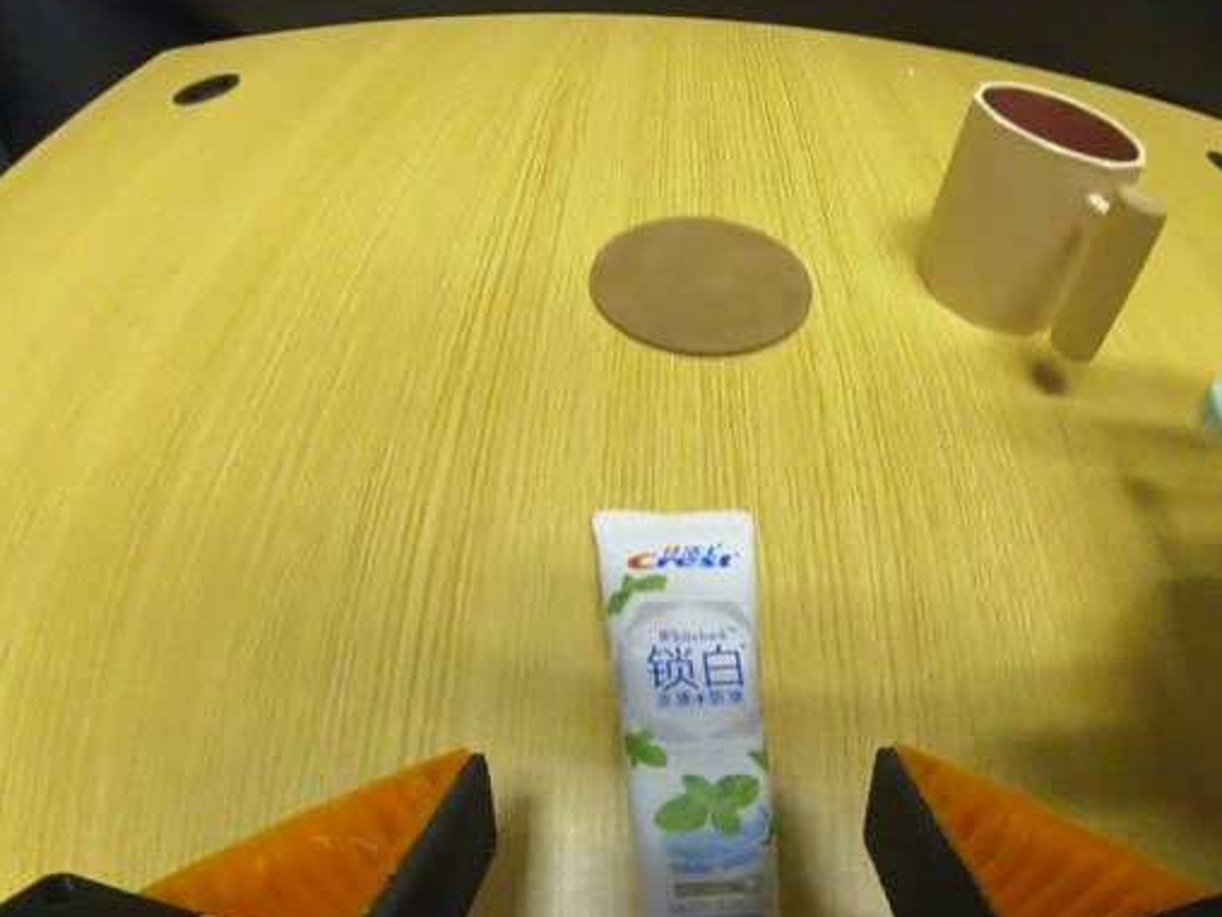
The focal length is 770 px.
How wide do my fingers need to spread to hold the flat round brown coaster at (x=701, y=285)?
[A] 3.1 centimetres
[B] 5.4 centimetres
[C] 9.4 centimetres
[C]
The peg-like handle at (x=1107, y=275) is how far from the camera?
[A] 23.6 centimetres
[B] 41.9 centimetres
[A]
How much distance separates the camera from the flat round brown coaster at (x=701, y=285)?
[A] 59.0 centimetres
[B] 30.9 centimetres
[B]
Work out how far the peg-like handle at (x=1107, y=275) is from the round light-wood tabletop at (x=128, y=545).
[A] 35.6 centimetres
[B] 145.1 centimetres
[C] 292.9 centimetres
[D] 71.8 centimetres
[A]
